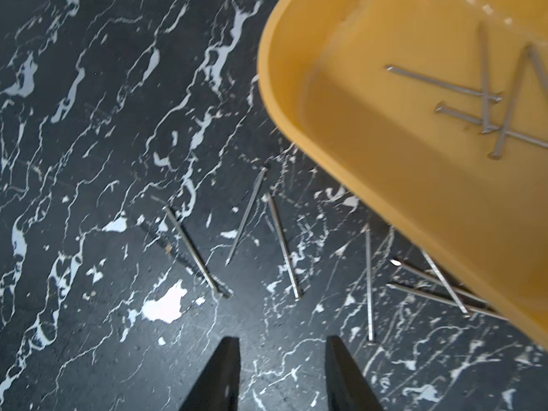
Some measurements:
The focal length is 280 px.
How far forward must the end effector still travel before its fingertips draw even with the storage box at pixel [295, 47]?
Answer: 0.134 m
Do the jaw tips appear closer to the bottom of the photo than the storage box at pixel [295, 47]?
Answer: yes
